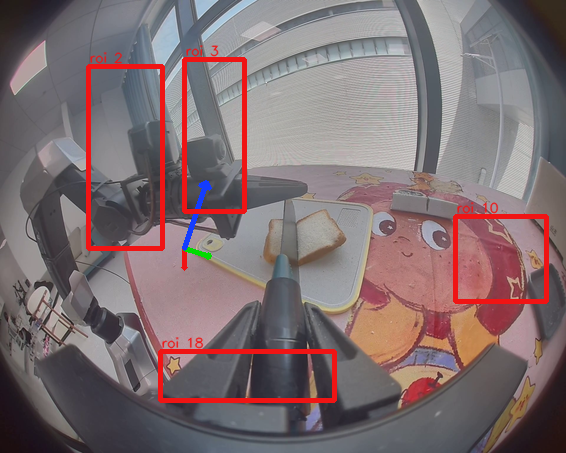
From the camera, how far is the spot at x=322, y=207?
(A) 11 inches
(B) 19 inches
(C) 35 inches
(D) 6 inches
A

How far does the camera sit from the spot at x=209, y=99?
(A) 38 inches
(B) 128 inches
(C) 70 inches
A

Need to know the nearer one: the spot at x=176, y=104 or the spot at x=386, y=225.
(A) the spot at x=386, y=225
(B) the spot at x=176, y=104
A

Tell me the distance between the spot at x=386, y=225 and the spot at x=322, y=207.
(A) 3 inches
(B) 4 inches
B

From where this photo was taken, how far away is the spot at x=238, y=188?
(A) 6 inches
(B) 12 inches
A

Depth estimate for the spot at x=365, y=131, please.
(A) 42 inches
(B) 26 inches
B

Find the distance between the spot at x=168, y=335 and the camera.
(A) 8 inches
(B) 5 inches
B

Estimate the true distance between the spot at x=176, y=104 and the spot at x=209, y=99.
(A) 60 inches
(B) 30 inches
B

